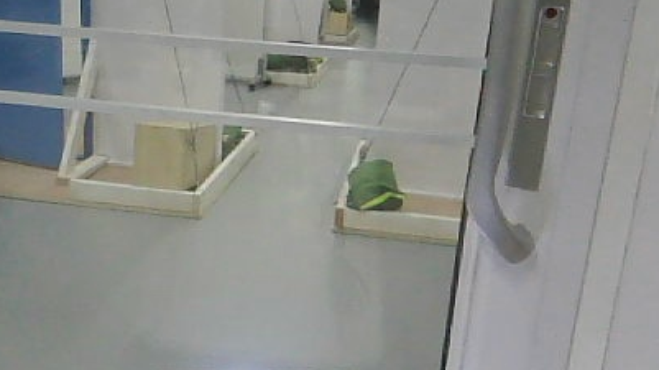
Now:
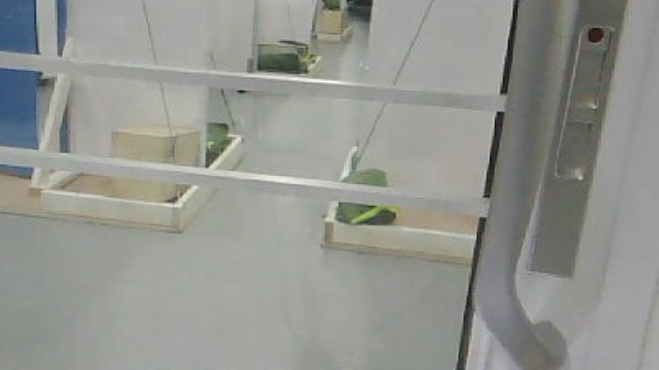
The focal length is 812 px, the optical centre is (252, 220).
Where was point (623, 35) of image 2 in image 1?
[570, 13]
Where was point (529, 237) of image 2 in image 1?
[506, 161]
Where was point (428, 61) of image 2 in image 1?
[432, 34]
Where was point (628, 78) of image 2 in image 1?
[575, 44]
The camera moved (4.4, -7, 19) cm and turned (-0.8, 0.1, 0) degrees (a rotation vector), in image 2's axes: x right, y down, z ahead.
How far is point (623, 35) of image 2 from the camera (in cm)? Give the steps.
In image 1: (570, 13)
Lens distortion: small
Without the rotation = (570, 13) rotated by (0.8, -0.1, 0) degrees = (570, 1)
Shift in x = 570 - 623 = -53 px
Pixels from centre = 570 - 252 = 318 px
Depth = (focal length · move right - pixels from centre · move ahead) / shift = (812 · 4.4 - 318 · 19) / (-53) = (3572.8 - 6042) / (-53) = -2469.2 / (-53) = 46.6 cm
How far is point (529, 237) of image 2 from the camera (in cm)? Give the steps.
In image 1: (506, 161)
Lens distortion: small
Without the rotation = (506, 161) rotated by (0.8, -0.1, 0) degrees = (505, 150)
Shift in y = 150 - 237 = -87 px
Pixels from centre = 150 - 220 = -70 px
Depth = (focal length · move down - pixels from centre · move ahead) / shift = (812 · (-7) - (-70) · 19) / (-87) = (-5684 - (-1330)) / (-87) = -4354 / (-87) = 50.0 cm
